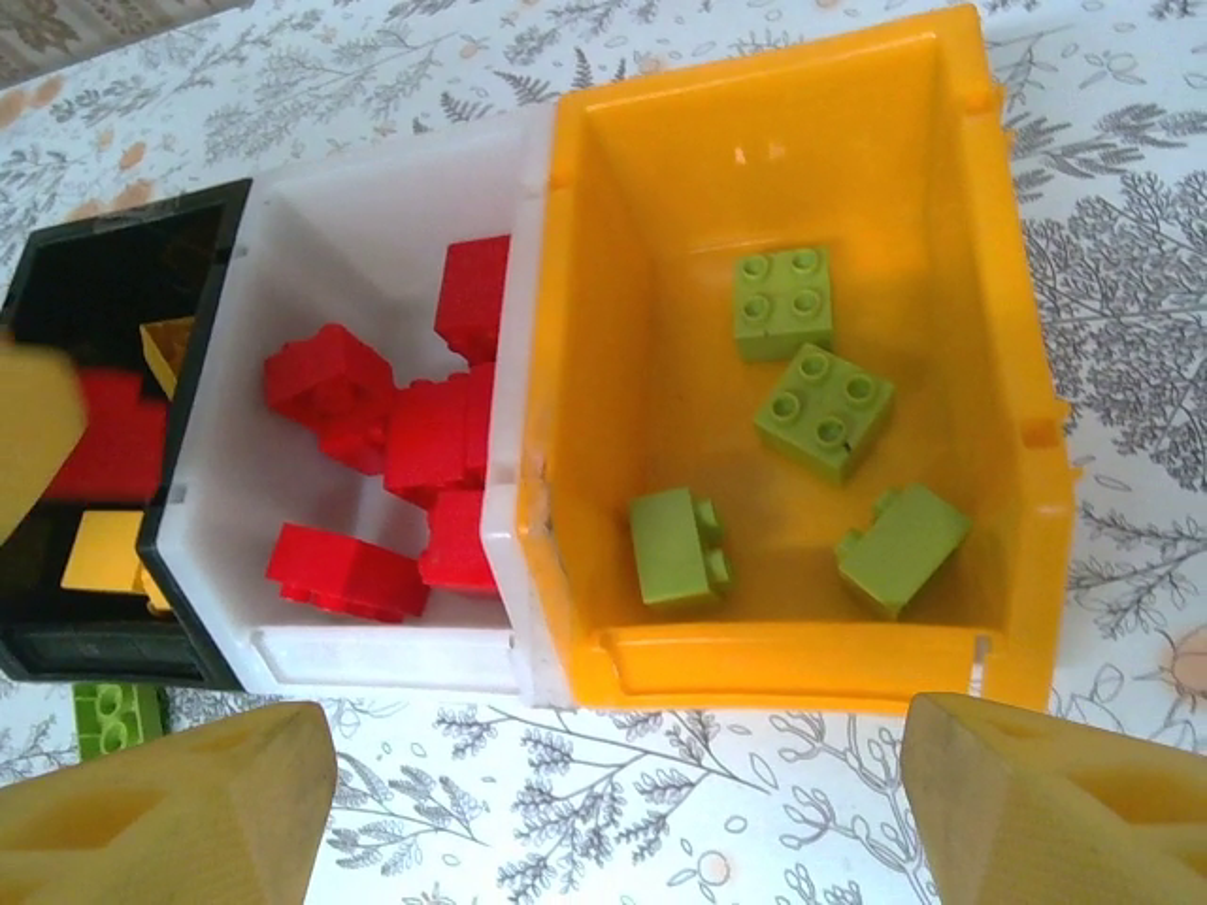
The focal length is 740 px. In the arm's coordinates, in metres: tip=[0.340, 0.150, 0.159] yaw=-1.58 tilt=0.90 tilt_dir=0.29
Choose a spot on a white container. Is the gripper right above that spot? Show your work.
White container: pixel (342, 244)
Where the gripper would land: (782, 751)
Offset right in the picture: about -0.143 m
Offset up in the picture: about 0.186 m
Picture right, in the arm's axes = (cos(yaw), sin(yaw)) = (cos(-1.58), sin(-1.58)) = (-0.009, -1.000)
Picture up, in the arm's axes = (-sin(yaw), cos(yaw)) = (1.000, -0.009)
Move = offset right * picture right + offset up * picture up = -0.143 * (-0.009, -1.000) + 0.186 * (1.000, -0.009) = (0.187, 0.141) m
Goal = tip + move = (0.340, 0.150) + (0.187, 0.141) = (0.527, 0.291) m
Distance to move = sqrt(0.187^2 + 0.141^2) = 0.234 m
Lined up (within 0.02 m)? 0.234 >= 0.02, so no
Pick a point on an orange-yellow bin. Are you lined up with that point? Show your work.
Orange-yellow bin: pixel (857, 146)
Where the gripper would land: (782, 751)
Offset right in the picture: about 0.048 m
Offset up in the picture: about 0.171 m
Picture right, in the arm's axes = (cos(yaw), sin(yaw)) = (cos(-1.58), sin(-1.58)) = (-0.009, -1.000)
Picture up, in the arm's axes = (-sin(yaw), cos(yaw)) = (1.000, -0.009)
Move = offset right * picture right + offset up * picture up = 0.048 * (-0.009, -1.000) + 0.171 * (1.000, -0.009) = (0.171, -0.050) m
Goal = tip + move = (0.340, 0.150) + (0.171, -0.050) = (0.511, 0.100) m
Distance to move = sqrt(0.171^2 + (-0.050)^2) = 0.178 m
Lined up (within 0.02 m)? 0.178 >= 0.02, so no
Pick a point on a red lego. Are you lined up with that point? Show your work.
Red lego: pixel (329, 570)
Where the gripper would land: (782, 751)
Offset right in the picture: about -0.129 m
Offset up in the picture: about 0.055 m
Picture right, in the arm's axes = (cos(yaw), sin(yaw)) = (cos(-1.58), sin(-1.58)) = (-0.009, -1.000)
Picture up, in the arm's axes = (-sin(yaw), cos(yaw)) = (1.000, -0.009)
Move = offset right * picture right + offset up * picture up = -0.129 * (-0.009, -1.000) + 0.055 * (1.000, -0.009) = (0.056, 0.129) m
Goal = tip + move = (0.340, 0.150) + (0.056, 0.129) = (0.396, 0.279) m
Distance to move = sqrt(0.056^2 + 0.129^2) = 0.141 m
Lined up (within 0.02 m)? 0.141 >= 0.02, so no
